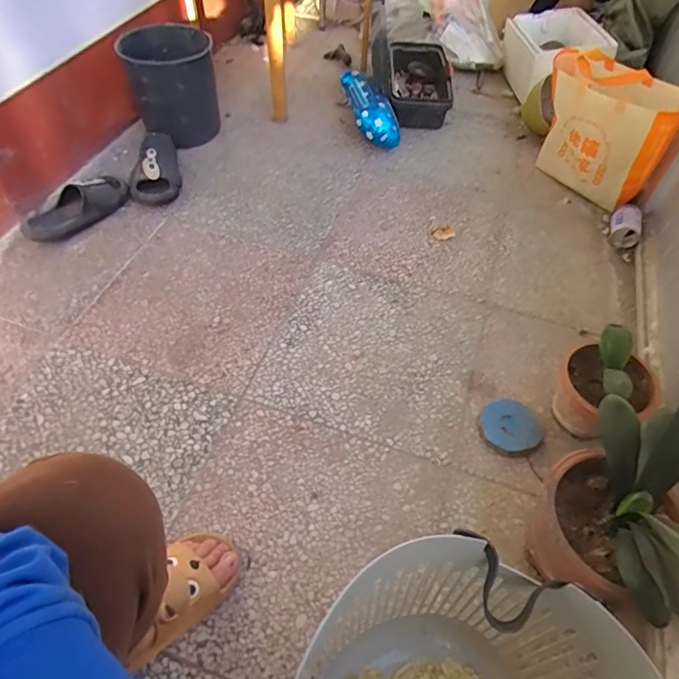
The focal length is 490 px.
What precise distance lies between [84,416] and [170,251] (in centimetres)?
45.5

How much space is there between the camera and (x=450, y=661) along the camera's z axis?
0.690 meters

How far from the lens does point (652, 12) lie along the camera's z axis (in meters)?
1.621

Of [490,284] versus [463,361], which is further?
[490,284]

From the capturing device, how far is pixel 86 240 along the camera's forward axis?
1.187m

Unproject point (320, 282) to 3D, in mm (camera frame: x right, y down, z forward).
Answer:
(-43, -132, 1145)

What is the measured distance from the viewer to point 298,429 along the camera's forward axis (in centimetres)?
90.4

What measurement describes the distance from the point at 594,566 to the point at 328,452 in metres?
0.432

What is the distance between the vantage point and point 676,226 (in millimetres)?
1109

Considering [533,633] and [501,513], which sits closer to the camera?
[533,633]

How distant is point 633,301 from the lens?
1132 millimetres

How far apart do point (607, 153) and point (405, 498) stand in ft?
3.313

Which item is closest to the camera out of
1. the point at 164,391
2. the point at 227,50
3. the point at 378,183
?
the point at 164,391

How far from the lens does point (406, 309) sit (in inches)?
43.56

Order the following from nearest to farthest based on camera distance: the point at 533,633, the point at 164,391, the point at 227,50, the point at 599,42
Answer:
1. the point at 533,633
2. the point at 164,391
3. the point at 599,42
4. the point at 227,50

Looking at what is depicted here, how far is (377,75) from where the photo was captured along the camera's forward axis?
150.2 cm

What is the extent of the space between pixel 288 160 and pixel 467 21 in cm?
96.5

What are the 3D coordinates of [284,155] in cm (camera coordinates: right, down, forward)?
(-16.3, -55.1, 147.6)

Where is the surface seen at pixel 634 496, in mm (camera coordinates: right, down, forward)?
(379, 202, 636)

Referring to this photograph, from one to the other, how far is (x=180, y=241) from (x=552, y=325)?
891 millimetres

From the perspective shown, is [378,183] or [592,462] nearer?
[592,462]

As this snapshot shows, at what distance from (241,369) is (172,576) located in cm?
40.6

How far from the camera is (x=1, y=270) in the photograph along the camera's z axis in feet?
3.628
